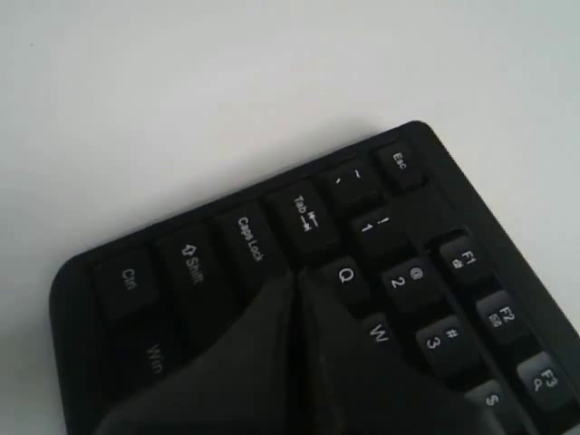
To face the keyboard located at (383, 215) head-on, the hand should translate 2.9 cm to the right and 1.9 cm up.
The forward distance from the fingertips along the approach axis to the keyboard located at (383, 215) is 3.1 cm.
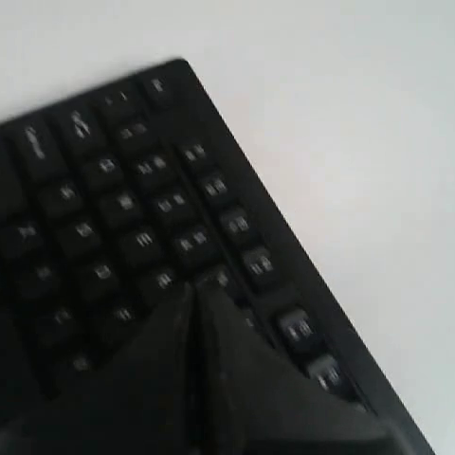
To face the keyboard located at (42, 229) head-on, the hand should translate 5.6 cm to the left and 0.4 cm up.
The forward distance from the fingertips along the approach axis to the keyboard located at (42, 229) is 6.4 cm.
